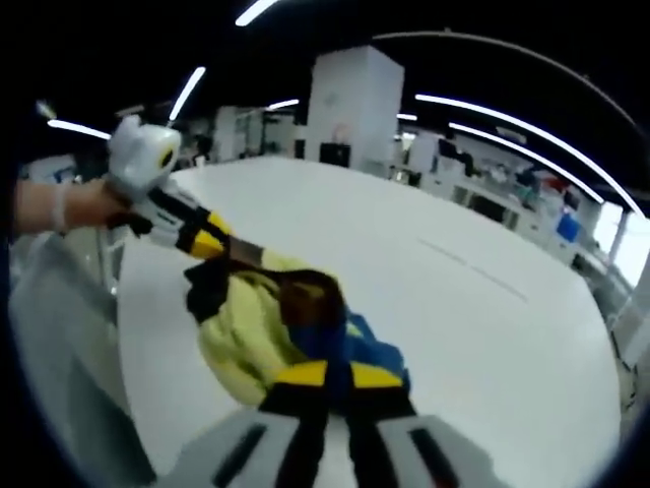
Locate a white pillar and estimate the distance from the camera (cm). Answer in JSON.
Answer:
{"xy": [350, 102], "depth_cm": 226.9}

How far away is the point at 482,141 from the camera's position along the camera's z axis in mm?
4126

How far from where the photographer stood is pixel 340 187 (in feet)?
2.666

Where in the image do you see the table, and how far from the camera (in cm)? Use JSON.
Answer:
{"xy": [489, 305], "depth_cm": 28.8}

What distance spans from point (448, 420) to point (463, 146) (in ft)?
21.270

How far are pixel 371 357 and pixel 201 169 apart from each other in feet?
5.139

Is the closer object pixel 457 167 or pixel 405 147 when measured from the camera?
pixel 457 167

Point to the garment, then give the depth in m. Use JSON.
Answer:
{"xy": [244, 324], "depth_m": 0.156}

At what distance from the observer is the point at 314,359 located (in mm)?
130

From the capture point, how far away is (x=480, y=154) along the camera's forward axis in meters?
4.276

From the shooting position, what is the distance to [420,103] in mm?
4061

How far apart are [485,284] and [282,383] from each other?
1.353ft

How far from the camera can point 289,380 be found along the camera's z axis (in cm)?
8.5

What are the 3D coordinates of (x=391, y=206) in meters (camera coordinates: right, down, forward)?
(0.188, -0.183, 0.665)

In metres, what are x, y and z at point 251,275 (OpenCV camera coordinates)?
(-0.079, 0.012, 0.193)

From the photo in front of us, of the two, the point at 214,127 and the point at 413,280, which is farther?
the point at 214,127

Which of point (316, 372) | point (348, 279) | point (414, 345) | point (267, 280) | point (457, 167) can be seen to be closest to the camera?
point (316, 372)

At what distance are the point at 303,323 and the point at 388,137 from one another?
3.464 m

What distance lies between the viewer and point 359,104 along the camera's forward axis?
2226mm

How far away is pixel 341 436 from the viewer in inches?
5.19
